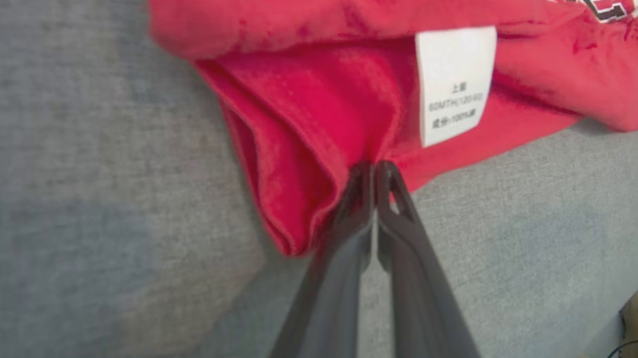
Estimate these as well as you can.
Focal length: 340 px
### How long would a straight line from point x=255, y=152 to point x=601, y=72 be? I need it in cm. Digits only.
18.5

### How long would a straight line from point x=286, y=202 to point x=425, y=110 be? I need it in cm. Digits only.
4.5

### How long would a straight line from point x=404, y=60 to point x=539, y=213 be? I need it in cm. Digits only.
11.4

### Order point x=539, y=213 and point x=404, y=60 by distance to the camera: which is closest?
point x=404, y=60

### From the camera, how far is point x=425, y=110? I need it in cm. Digits only.
8.9

### For point x=255, y=152 and point x=572, y=295, which is farther from the camera?
point x=572, y=295

